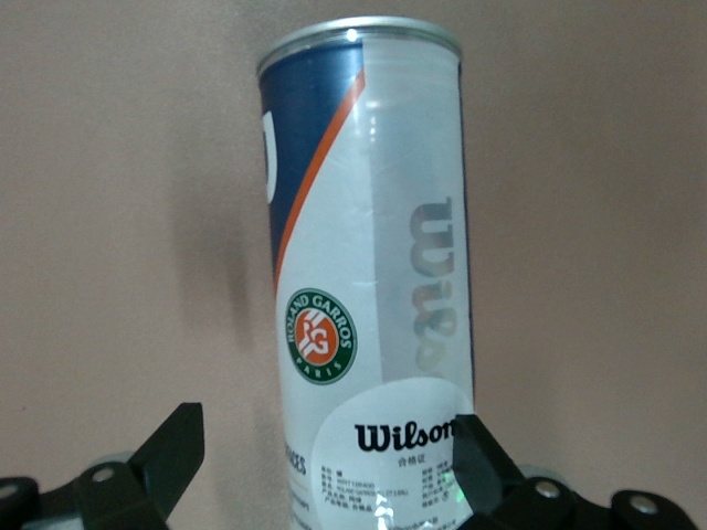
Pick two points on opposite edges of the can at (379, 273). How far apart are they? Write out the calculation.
Actual span ≈ 6.4 cm
Edges: (274, 278), (467, 270)
Span in the image = √((467 − 274)² + (278 − 270)²) = 193 px
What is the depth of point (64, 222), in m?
0.20
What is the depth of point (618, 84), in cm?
20.0
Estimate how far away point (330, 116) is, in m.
0.12
